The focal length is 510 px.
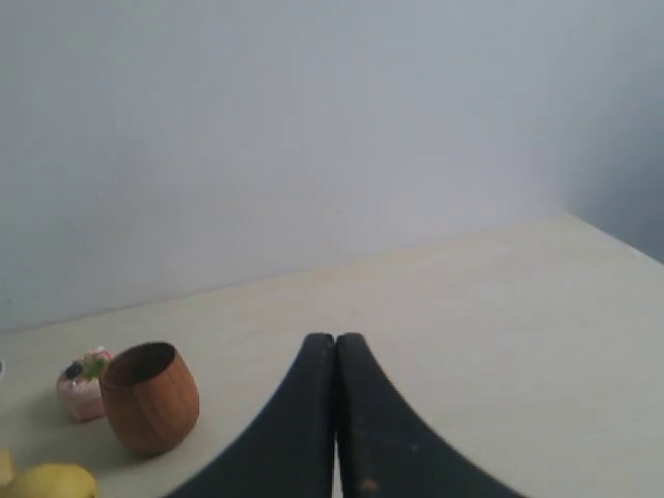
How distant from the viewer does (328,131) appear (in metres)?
0.658

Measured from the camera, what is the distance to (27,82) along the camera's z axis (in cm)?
59.2

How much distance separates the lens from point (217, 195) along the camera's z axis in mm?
672

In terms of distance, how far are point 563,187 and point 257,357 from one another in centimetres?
49.4

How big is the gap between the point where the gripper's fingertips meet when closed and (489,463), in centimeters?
31.3

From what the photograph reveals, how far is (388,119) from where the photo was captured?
26.10 inches

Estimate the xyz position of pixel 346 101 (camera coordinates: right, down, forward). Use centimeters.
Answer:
(2.0, -16.1, 64.6)

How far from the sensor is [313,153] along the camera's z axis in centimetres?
66.7

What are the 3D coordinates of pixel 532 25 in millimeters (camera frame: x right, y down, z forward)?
(251, -253, 641)

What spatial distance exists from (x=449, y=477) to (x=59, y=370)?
63.5 centimetres

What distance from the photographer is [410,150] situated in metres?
0.683

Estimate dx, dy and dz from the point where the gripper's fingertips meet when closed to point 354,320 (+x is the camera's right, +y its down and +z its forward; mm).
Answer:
(26, 71, 465)

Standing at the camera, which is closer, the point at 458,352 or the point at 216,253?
the point at 458,352

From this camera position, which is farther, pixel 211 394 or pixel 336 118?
pixel 336 118

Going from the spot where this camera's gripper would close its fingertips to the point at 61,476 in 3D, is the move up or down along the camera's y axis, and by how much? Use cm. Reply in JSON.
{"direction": "down", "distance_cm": 14.2}

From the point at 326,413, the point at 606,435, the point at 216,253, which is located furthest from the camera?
the point at 216,253

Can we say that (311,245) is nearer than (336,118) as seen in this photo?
No

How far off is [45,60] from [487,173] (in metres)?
0.567

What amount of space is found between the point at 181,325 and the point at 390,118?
37.5 cm

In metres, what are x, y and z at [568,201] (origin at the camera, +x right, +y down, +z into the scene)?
(0.345, -0.039, 0.748)

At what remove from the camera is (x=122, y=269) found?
698 mm

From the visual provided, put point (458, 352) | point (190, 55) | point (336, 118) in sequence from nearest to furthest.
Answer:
point (458, 352)
point (190, 55)
point (336, 118)

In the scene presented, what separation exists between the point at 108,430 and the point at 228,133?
356 mm

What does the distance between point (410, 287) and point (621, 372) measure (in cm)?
24.7

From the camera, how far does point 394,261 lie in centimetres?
70.3

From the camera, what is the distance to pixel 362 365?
99 mm

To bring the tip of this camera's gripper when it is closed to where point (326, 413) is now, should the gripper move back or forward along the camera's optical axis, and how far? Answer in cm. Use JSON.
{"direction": "back", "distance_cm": 3.6}
